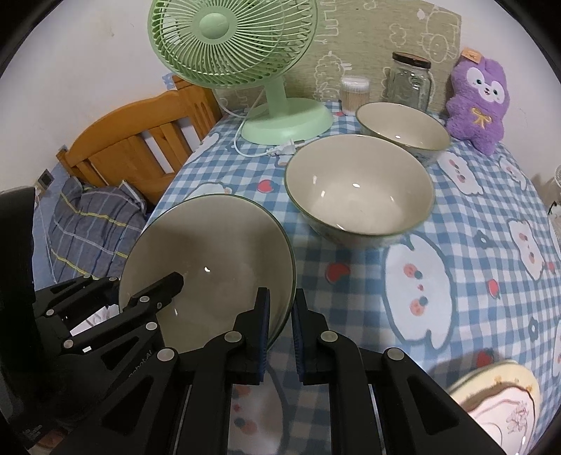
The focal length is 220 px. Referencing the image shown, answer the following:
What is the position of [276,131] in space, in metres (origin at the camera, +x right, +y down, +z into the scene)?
(-0.004, -0.176, 0.315)

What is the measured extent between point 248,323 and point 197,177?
0.281 m

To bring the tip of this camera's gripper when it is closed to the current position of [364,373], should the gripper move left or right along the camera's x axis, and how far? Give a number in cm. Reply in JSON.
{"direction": "right", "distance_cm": 2.7}

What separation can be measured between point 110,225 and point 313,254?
0.747m

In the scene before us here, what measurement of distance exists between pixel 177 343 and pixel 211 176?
0.242 m

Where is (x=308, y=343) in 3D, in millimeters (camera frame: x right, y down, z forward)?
(11, 40, 77)

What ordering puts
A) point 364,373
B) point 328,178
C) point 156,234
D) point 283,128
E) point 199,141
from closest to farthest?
point 364,373 → point 156,234 → point 328,178 → point 283,128 → point 199,141

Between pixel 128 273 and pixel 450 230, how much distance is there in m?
0.311

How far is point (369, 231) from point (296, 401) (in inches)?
6.32

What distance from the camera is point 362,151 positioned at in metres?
0.192

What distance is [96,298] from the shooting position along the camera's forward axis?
11.3 centimetres

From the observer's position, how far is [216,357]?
0.217 feet

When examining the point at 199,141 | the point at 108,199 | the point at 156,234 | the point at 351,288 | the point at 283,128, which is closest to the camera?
the point at 156,234

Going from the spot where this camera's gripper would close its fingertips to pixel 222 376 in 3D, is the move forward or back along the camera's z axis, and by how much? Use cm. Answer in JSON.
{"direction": "back", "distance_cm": 7.1}

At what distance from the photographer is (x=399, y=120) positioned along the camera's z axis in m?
0.235

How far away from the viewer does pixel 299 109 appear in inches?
13.41

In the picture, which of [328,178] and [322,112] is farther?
[322,112]

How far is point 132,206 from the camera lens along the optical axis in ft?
2.216

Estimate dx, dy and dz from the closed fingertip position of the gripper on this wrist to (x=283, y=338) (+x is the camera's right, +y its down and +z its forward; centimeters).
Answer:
(0.3, 4.5, 3.8)

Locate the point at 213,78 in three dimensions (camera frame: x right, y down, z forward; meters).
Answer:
(-0.086, -0.212, 0.215)

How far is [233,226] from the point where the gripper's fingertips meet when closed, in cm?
6.6

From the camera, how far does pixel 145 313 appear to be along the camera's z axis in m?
0.106

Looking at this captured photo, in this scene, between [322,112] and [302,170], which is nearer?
[302,170]

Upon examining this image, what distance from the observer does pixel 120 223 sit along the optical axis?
2.024 feet

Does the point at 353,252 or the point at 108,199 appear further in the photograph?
the point at 108,199

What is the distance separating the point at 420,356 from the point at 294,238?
0.167 metres

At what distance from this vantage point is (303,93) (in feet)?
1.277
